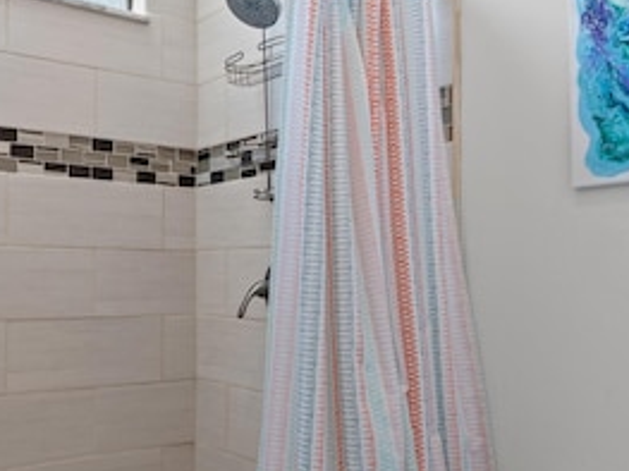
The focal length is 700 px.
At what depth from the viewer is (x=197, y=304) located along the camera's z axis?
215cm

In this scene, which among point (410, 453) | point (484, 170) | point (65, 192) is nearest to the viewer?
point (410, 453)

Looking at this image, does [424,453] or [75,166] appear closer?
[424,453]

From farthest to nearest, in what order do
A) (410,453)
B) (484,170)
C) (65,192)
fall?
1. (65,192)
2. (484,170)
3. (410,453)

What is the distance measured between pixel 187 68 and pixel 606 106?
4.05 ft

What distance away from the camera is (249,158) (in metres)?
2.04

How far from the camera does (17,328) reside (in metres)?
1.74

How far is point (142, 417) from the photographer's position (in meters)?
1.99

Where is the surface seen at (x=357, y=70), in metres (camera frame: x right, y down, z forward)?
(0.07, -0.31, 1.41)

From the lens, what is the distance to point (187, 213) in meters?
2.16

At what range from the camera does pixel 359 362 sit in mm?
1290

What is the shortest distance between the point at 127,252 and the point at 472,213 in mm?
961

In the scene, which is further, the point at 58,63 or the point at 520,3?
the point at 58,63

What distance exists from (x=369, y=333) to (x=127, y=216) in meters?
0.97

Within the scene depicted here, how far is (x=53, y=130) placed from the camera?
185cm

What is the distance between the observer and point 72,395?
184cm

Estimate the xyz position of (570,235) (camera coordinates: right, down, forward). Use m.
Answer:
(0.44, 0.01, 1.43)

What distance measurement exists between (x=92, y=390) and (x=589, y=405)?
47.6 inches

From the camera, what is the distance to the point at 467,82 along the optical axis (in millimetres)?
1585

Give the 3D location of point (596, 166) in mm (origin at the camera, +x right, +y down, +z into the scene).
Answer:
(470, -114, 1399)

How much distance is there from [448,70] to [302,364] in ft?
2.42

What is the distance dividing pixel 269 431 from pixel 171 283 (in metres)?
0.92

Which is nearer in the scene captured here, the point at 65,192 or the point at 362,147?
the point at 362,147
